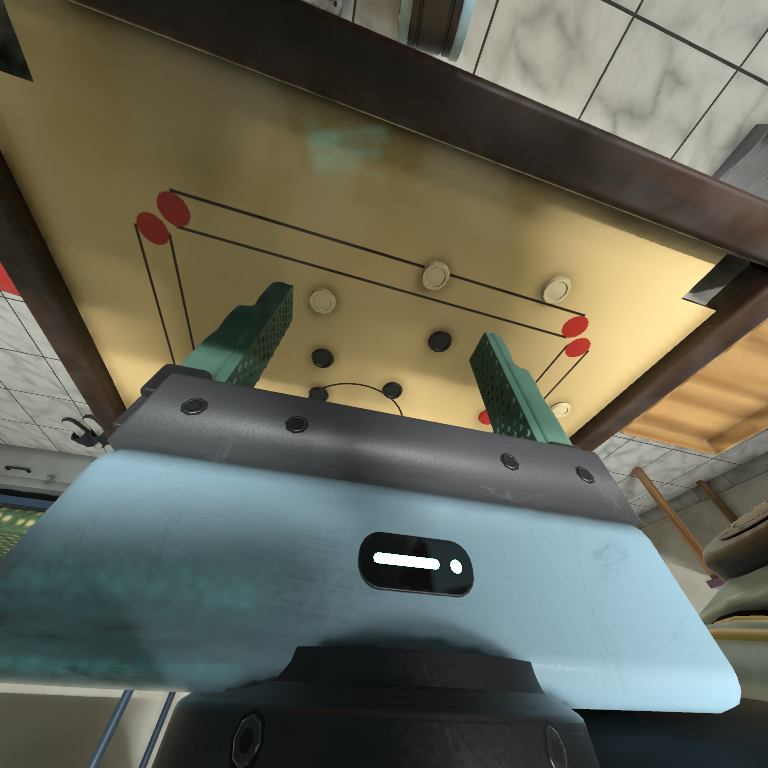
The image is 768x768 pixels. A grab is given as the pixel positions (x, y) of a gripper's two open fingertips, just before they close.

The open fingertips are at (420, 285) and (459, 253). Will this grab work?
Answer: No

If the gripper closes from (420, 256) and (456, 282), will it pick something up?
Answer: Yes

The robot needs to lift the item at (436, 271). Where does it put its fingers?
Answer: [[430, 251], [436, 294]]

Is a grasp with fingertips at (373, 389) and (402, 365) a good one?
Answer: No

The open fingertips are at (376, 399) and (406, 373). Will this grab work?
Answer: Yes

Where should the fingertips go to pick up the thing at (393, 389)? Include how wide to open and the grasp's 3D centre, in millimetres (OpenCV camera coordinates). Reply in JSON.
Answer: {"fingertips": [[378, 394], [406, 382]], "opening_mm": 50, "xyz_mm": [13, 7, 416]}

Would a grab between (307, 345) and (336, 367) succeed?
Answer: Yes

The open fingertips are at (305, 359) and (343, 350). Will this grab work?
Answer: No

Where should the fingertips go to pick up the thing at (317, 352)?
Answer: [[316, 342], [329, 369]]

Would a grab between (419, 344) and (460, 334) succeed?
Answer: Yes

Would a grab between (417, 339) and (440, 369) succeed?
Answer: No

